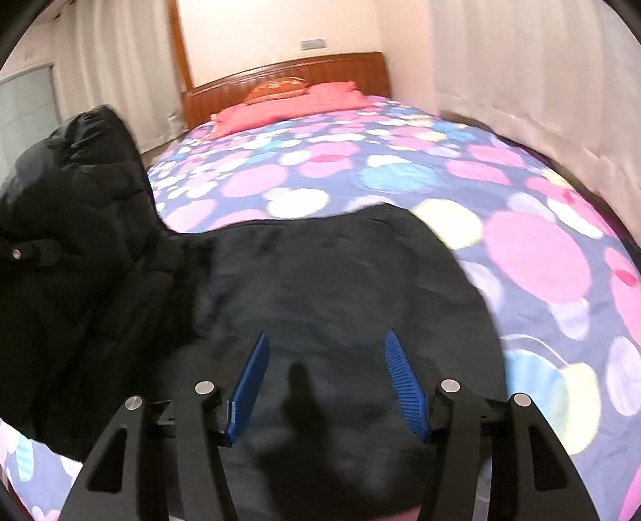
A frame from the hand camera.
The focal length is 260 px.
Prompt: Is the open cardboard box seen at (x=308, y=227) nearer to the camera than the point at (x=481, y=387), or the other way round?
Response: I'd need a view that shows the open cardboard box, and this one doesn't.

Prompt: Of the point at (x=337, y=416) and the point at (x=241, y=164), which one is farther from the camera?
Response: The point at (x=241, y=164)

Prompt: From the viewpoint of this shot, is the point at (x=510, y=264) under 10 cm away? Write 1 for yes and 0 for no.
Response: 0

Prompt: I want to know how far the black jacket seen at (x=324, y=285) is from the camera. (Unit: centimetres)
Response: 20.0 cm

